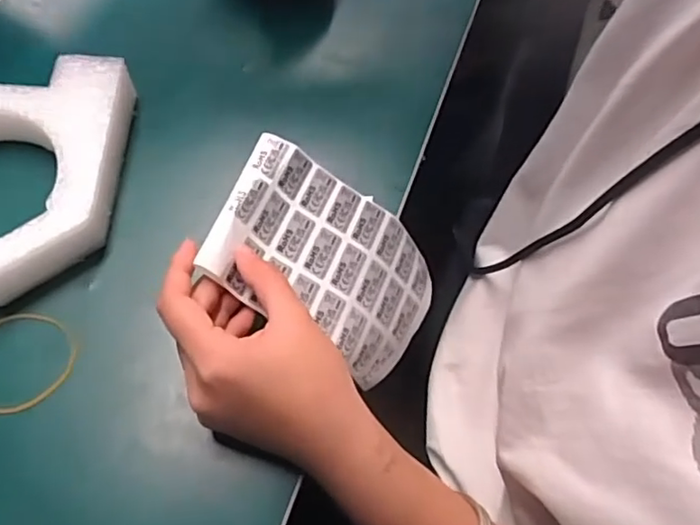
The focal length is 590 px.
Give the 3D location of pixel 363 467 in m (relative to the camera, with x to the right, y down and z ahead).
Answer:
(0.006, 0.101, 0.292)

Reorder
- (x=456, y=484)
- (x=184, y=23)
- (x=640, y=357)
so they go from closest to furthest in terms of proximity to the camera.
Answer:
(x=640, y=357), (x=456, y=484), (x=184, y=23)

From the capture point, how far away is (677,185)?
249mm

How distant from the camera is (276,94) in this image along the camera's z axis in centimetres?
45.9

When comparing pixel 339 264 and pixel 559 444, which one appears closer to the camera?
pixel 559 444

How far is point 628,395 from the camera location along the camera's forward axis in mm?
272

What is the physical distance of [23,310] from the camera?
1.119ft

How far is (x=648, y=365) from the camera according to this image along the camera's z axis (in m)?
0.266

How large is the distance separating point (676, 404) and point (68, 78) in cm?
38.1

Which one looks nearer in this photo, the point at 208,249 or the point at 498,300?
the point at 208,249

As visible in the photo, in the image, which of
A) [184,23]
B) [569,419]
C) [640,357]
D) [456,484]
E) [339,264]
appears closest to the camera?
[640,357]

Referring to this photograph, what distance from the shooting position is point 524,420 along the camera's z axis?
1.059 ft

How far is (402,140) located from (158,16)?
0.759 feet

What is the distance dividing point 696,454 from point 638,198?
0.348 ft

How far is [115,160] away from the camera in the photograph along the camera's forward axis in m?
0.356

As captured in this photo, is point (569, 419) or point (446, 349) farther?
point (446, 349)

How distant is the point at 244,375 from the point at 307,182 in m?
0.138

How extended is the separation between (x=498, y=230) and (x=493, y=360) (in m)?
0.091

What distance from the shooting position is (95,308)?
0.354 m

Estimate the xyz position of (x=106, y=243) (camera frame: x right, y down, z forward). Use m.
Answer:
(-0.153, -0.012, 0.364)

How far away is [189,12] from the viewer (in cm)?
49.7

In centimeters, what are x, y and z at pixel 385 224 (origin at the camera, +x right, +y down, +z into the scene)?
(2.3, -2.5, 38.4)

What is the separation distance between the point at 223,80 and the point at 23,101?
14.2 cm
